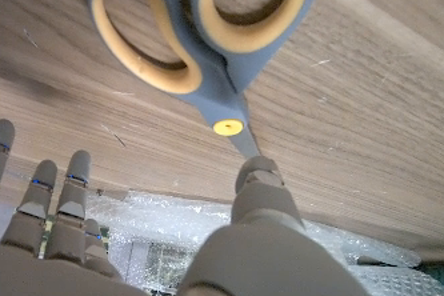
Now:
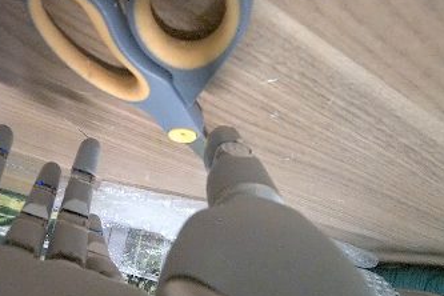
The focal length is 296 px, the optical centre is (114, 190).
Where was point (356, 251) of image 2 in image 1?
[396, 250]
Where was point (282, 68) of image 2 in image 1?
[336, 47]
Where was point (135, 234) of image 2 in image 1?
[156, 248]
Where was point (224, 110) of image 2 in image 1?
[270, 99]
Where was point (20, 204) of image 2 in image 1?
hidden
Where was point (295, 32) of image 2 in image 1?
[355, 6]
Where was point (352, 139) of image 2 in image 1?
[403, 119]
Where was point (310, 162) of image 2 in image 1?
[354, 149]
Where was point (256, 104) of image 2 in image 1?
[304, 89]
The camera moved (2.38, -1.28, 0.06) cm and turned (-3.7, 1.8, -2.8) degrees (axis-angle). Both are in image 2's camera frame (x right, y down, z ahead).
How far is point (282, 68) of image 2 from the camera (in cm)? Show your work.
In image 1: (336, 47)
Lens distortion: small, but non-square pixels can throw off triangulation
Estimated depth: about 13.0 cm
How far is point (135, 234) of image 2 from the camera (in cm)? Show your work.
In image 1: (156, 248)
Lens distortion: small
Without the rotation = (156, 248) rotated by (3.7, -1.8, 2.8) degrees = (144, 230)
Disparity in x = 144 - 135 = 9 px, too small to triangulate
Estimated depth: about 74.8 cm
